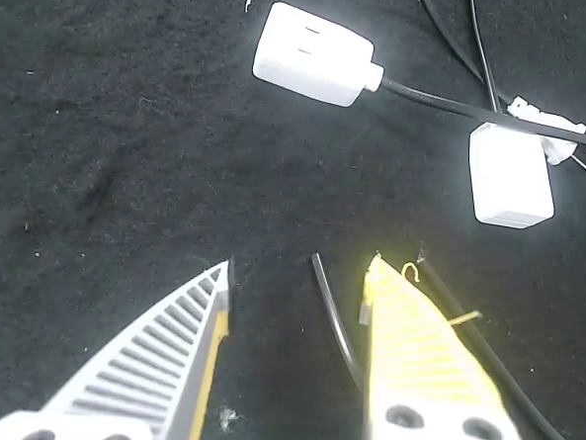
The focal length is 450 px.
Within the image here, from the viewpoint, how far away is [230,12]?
21.5 centimetres

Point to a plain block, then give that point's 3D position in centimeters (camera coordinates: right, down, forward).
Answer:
[509, 174], at (9.7, -2.0, 20.6)

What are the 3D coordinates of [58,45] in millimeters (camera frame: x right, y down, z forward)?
(-100, -74, 189)

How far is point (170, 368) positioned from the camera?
8.7 centimetres

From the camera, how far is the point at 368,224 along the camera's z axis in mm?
202

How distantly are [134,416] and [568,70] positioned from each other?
0.288m

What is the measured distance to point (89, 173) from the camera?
177 mm

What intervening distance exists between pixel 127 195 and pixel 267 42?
0.288 feet

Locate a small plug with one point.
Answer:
[554, 143]

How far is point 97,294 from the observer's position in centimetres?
16.6

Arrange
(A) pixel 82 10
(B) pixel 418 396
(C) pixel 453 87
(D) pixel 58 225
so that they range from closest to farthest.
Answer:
(B) pixel 418 396
(D) pixel 58 225
(A) pixel 82 10
(C) pixel 453 87

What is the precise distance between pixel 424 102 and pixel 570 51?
11.8 cm

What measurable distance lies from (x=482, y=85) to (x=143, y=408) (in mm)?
233

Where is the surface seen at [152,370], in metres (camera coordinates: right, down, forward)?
(-0.027, 0.029, 0.086)

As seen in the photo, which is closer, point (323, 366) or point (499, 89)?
point (323, 366)

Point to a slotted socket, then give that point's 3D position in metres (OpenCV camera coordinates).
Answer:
(311,56), at (0.008, -0.071, 0.194)

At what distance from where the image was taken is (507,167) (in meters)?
0.207

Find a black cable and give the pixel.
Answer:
(332,321)

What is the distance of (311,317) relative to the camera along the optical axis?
18.4 cm

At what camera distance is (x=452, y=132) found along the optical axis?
228 millimetres

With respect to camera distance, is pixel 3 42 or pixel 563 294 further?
pixel 563 294
